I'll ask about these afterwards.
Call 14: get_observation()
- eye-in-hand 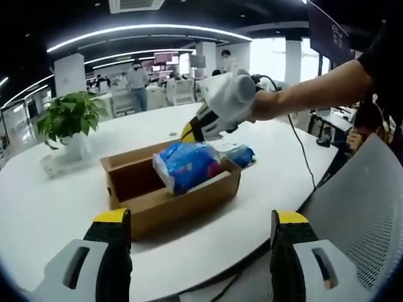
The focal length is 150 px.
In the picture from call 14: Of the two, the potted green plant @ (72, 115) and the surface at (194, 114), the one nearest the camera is the potted green plant @ (72, 115).
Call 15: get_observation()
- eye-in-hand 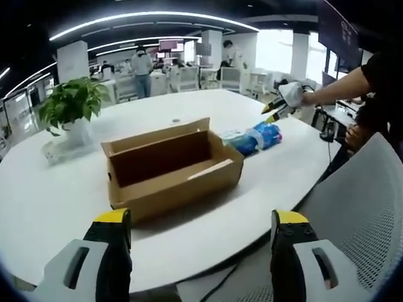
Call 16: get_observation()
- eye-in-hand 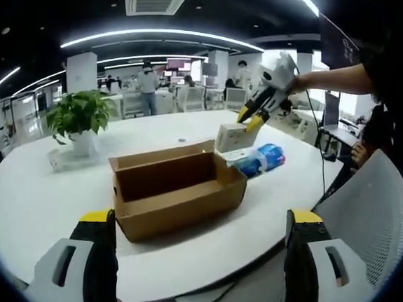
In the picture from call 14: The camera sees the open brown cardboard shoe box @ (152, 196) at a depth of 0.369 meters.
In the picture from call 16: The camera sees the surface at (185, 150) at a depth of 0.568 meters.
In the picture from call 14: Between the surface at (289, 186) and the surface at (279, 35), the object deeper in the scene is the surface at (279, 35).
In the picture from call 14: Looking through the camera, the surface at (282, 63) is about 4.268 meters away.
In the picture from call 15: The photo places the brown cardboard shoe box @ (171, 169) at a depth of 0.418 meters.
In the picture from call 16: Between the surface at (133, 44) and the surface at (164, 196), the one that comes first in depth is the surface at (164, 196).
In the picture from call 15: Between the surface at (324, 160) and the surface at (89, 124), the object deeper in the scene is the surface at (89, 124).
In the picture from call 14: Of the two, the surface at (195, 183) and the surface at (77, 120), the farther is the surface at (77, 120).
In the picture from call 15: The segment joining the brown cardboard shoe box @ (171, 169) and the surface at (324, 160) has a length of 0.589 meters.
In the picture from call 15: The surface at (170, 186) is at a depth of 0.254 meters.
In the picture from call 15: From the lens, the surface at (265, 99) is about 3.878 meters away.
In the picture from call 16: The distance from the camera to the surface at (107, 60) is 4.581 meters.
